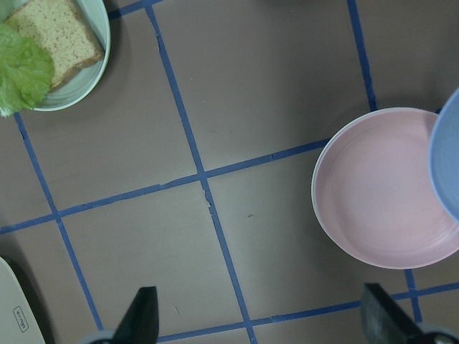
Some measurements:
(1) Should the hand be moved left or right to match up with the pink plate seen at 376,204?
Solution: Right.
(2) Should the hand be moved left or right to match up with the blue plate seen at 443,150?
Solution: Right.
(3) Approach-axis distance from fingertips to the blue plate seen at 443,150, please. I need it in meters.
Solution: Around 0.221 m to go.
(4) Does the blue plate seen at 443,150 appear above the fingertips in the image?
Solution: Yes.
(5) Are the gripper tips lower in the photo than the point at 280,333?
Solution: No.
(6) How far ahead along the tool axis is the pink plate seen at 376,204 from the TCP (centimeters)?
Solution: Estimated 28.2 cm.
